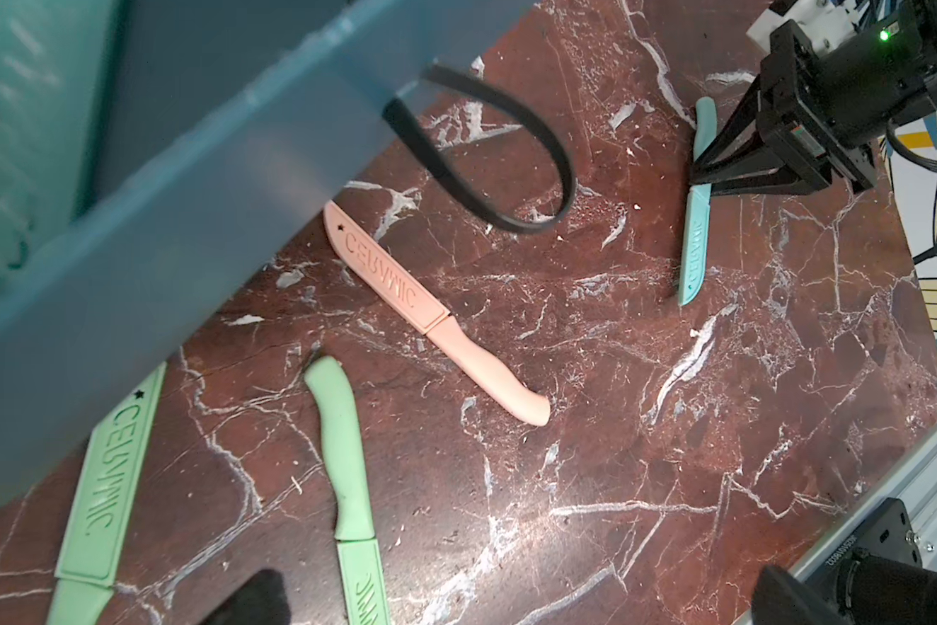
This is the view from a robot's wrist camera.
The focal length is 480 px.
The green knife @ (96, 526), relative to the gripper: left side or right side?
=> left
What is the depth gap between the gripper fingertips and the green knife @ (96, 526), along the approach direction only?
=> about 7.5 cm
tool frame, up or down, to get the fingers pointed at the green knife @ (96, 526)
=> down
